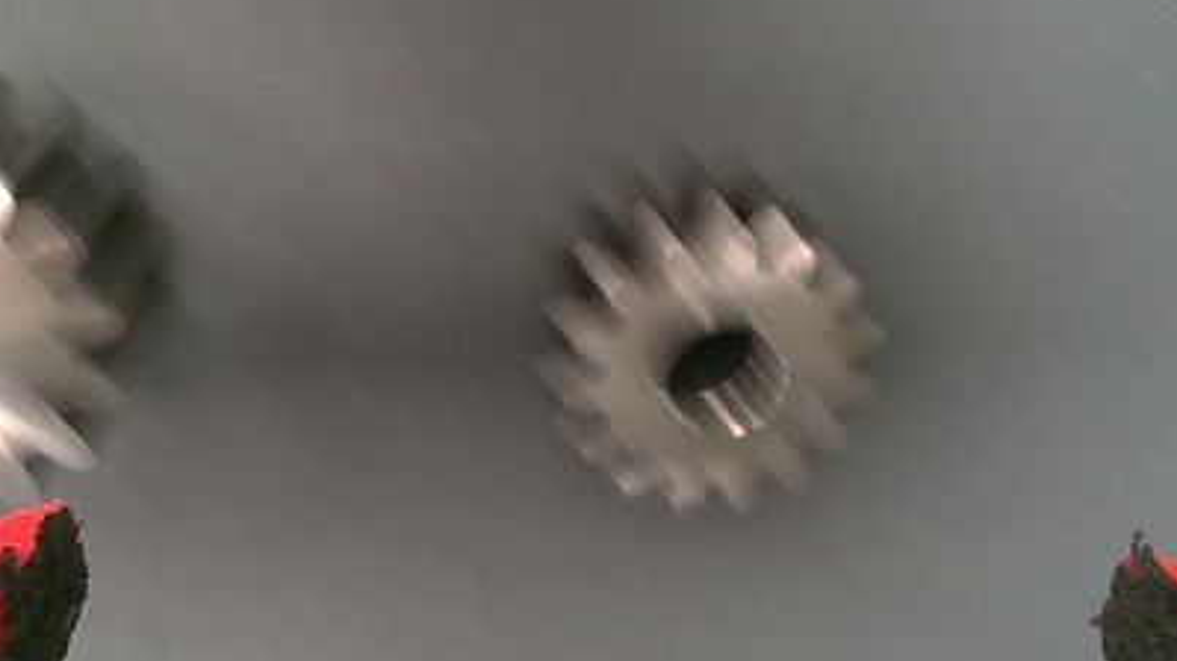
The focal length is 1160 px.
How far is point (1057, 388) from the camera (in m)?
0.187
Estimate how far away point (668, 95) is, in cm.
16.1
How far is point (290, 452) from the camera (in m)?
0.184
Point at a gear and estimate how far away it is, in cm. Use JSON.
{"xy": [709, 370], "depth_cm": 15.9}
